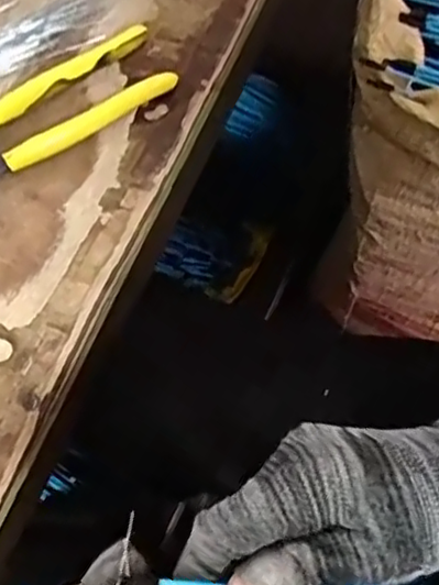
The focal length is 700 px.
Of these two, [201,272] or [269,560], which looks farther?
[201,272]

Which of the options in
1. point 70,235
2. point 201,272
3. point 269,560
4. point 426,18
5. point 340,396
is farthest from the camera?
point 201,272

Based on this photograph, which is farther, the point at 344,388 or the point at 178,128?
the point at 344,388

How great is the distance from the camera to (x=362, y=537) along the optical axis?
0.831ft

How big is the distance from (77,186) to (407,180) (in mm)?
295

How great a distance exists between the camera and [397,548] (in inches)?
9.95

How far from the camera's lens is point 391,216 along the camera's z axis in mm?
641

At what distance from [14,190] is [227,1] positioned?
6.69 inches

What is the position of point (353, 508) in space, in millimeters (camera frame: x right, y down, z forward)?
(50, 81, 256)

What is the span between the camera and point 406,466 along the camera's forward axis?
10.47 inches

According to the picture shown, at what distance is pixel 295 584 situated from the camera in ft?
0.83

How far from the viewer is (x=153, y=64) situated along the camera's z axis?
438mm

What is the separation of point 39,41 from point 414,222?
1.152ft

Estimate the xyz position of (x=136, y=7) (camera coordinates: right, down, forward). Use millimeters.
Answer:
(-50, -172, 450)

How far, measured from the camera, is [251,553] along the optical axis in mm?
260

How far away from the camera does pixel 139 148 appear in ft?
1.36

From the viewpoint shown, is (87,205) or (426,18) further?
(426,18)

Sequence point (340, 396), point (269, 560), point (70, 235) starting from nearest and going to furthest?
point (269, 560) < point (70, 235) < point (340, 396)

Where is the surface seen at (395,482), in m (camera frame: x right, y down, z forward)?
(0.067, 0.072, 0.260)

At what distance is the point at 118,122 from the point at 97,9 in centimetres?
7.9

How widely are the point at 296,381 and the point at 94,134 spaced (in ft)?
0.65

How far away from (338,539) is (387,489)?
1.05 inches

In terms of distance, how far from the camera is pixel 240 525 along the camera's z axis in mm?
256
